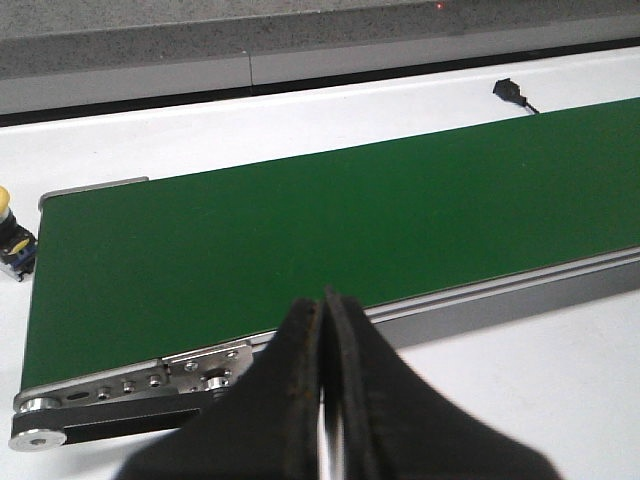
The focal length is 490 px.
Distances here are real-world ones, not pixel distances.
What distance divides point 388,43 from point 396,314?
0.351 meters

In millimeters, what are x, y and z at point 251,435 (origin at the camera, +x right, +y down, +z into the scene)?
(-9, 28, 63)

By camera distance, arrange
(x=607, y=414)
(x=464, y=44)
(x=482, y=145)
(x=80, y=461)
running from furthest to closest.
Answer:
(x=464, y=44)
(x=482, y=145)
(x=607, y=414)
(x=80, y=461)

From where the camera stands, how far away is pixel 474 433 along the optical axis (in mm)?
64

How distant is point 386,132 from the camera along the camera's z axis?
1.730 ft

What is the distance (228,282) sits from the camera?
0.322 m

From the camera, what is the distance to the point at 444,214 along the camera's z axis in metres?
0.363

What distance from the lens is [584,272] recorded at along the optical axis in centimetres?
35.1

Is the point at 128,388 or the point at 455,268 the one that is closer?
the point at 128,388

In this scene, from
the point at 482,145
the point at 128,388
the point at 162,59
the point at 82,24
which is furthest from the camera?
the point at 162,59

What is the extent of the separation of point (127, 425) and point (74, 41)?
0.363 m

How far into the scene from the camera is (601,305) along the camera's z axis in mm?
394

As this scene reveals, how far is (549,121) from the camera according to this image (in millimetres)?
434

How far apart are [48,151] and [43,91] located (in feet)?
0.214

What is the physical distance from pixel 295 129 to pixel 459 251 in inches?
9.93

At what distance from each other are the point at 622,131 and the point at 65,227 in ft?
1.494

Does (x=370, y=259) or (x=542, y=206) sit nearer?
(x=370, y=259)

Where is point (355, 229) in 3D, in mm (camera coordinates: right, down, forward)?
(25, 8, 353)

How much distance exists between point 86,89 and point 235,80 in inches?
6.09

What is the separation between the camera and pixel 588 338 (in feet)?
1.228

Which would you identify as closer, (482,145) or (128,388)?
(128,388)

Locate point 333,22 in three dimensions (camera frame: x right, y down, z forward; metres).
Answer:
(0.013, -0.203, 0.513)

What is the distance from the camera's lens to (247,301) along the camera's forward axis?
0.313m
